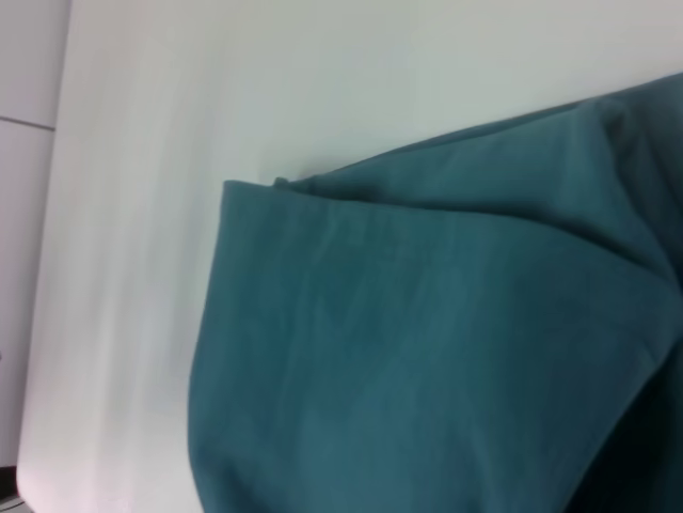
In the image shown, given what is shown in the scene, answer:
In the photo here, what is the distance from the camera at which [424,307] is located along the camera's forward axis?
0.285m

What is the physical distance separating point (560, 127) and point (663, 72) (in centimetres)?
3.9

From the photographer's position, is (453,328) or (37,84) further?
(37,84)

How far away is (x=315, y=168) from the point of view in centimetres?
36.9

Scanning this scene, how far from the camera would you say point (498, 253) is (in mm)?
256

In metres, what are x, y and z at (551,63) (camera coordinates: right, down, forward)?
(0.081, -0.078, 0.259)

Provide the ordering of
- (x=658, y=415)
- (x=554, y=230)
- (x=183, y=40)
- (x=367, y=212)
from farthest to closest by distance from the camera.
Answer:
(x=183, y=40)
(x=367, y=212)
(x=554, y=230)
(x=658, y=415)

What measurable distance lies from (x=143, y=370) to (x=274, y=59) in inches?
10.45

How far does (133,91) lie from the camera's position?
58.9 cm

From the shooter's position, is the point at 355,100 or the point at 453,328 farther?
the point at 355,100

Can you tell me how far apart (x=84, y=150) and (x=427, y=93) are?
478 mm

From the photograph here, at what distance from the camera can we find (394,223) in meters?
0.300

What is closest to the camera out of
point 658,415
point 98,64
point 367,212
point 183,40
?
point 658,415

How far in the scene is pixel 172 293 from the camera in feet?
1.622

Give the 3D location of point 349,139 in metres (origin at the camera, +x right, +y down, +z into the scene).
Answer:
(0.001, -0.065, 0.349)

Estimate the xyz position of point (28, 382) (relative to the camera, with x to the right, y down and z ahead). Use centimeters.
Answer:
(-36.0, 13.8, 73.5)

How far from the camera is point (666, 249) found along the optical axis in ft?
0.703

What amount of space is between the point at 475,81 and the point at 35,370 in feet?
2.040

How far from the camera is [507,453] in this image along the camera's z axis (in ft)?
0.785

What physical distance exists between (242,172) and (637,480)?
302mm

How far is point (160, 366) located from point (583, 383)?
1.159ft

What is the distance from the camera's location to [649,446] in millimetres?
211

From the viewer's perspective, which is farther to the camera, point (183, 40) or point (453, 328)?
point (183, 40)
